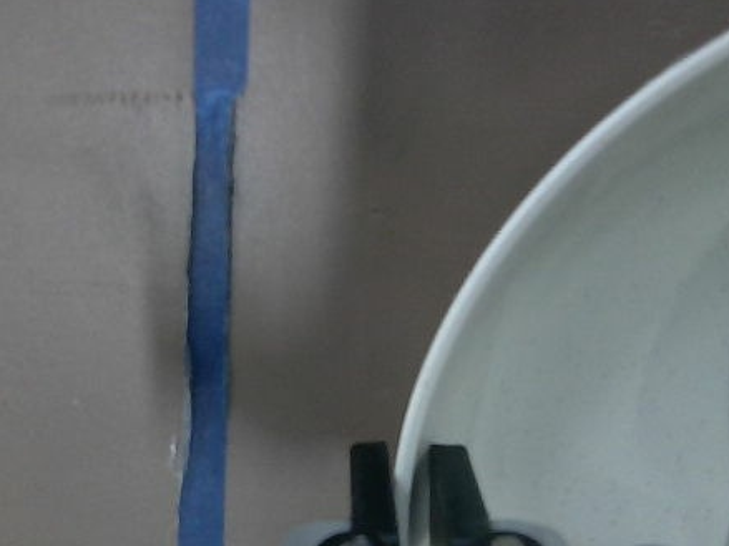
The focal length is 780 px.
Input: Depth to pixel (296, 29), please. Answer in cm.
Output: 15.0 cm
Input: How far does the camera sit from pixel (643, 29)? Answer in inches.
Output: 6.1 in
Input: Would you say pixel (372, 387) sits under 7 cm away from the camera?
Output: no
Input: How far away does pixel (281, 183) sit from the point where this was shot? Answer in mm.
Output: 158 mm
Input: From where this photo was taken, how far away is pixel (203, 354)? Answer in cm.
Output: 16.6 cm
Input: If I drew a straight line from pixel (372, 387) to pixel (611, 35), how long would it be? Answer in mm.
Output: 87 mm
